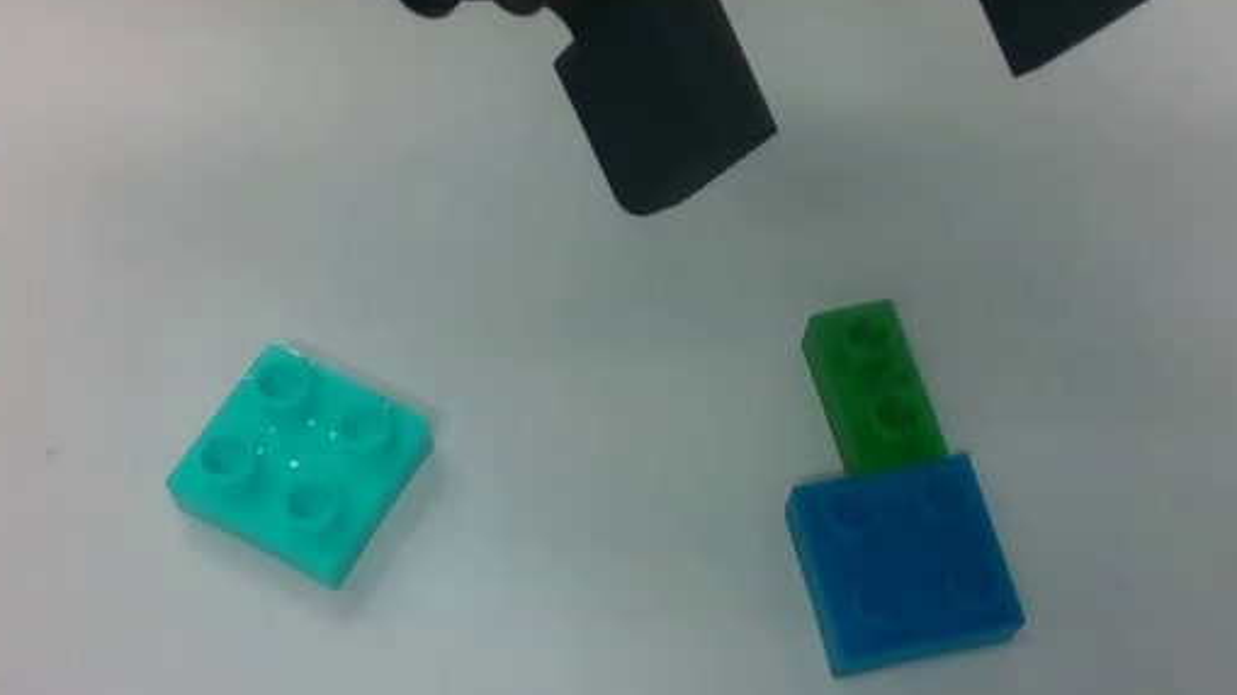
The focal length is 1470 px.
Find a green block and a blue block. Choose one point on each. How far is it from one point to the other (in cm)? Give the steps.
Green block: at (868, 385), depth ≈ 24.9 cm
Blue block: at (907, 574), depth ≈ 23.7 cm
Gap across the image ≈ 3.2 cm
Depth gap = 24.9 - 23.7 = 1.2 cm
Straight-line distance = √(gap across the image² + depth gap²) = √(3.2² + 1.2²) = 3.4 cm
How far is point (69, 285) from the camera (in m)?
0.259
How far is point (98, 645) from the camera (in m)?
0.234
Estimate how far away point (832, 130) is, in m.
0.283
